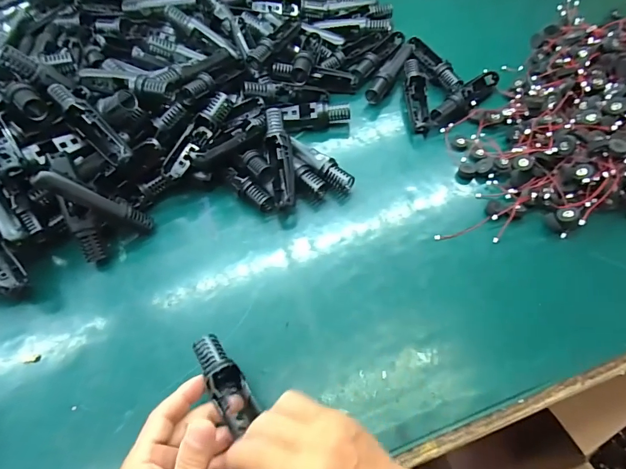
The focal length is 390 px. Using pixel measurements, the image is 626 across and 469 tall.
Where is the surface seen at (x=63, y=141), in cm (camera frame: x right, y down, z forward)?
(-27.8, -10.4, 43.2)

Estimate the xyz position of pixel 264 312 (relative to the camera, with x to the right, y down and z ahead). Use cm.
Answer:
(-5.1, 8.2, 40.8)

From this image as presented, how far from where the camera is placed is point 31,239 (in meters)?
0.418

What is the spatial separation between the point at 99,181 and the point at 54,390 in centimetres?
22.0

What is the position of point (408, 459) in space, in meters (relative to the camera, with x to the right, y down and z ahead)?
(0.083, 0.196, 0.337)

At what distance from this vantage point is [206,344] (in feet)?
1.129

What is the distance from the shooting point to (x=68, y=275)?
0.448 meters

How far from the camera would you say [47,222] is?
44.5cm

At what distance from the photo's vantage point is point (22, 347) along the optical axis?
397 millimetres

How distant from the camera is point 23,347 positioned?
15.63 inches

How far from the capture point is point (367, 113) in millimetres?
558

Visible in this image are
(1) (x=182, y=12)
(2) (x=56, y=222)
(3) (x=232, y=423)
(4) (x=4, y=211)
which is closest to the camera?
(3) (x=232, y=423)

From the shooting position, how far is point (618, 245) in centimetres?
43.2

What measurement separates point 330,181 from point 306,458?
0.303 metres

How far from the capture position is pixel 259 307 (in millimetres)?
410

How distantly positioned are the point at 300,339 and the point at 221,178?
0.227m

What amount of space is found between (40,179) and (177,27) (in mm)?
304

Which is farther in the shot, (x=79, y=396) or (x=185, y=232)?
(x=185, y=232)

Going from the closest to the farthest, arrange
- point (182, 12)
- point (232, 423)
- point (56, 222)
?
point (232, 423)
point (56, 222)
point (182, 12)

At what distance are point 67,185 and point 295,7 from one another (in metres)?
0.451

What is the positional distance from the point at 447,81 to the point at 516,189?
0.621 ft

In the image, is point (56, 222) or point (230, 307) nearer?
point (230, 307)

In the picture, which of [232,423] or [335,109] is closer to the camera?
[232,423]
